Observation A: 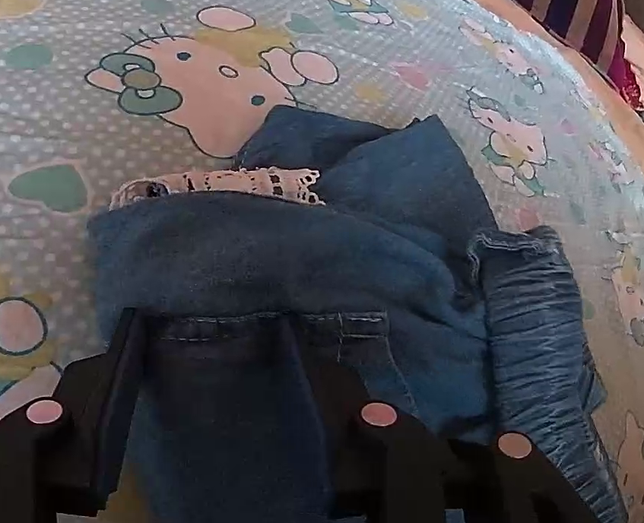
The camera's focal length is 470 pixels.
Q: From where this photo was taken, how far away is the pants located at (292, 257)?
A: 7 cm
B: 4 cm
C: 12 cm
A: C
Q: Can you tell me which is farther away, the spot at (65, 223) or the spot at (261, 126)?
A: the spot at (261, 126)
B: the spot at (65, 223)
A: A
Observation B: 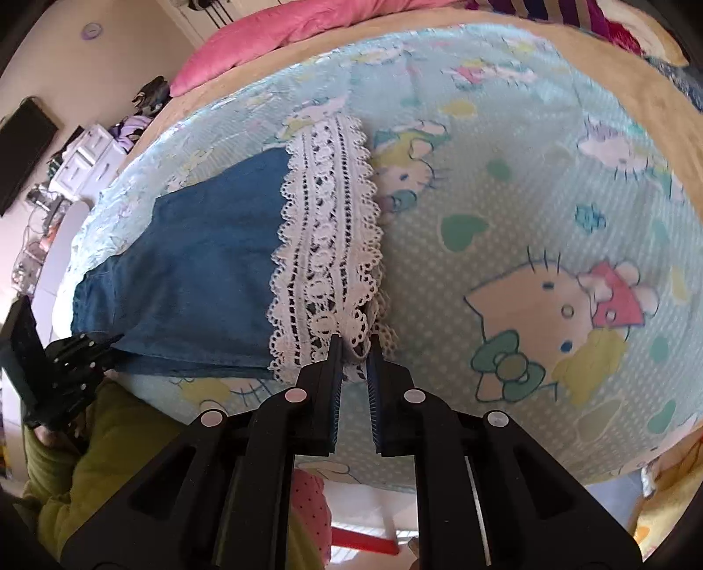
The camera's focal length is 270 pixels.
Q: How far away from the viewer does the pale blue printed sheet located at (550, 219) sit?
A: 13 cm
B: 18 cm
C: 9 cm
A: A
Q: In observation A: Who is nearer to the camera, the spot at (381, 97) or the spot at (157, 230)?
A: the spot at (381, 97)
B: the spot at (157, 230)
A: B
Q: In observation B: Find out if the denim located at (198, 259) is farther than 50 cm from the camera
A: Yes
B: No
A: B
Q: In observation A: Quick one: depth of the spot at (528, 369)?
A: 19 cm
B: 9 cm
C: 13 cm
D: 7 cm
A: C
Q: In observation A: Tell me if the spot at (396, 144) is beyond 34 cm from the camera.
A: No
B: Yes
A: A
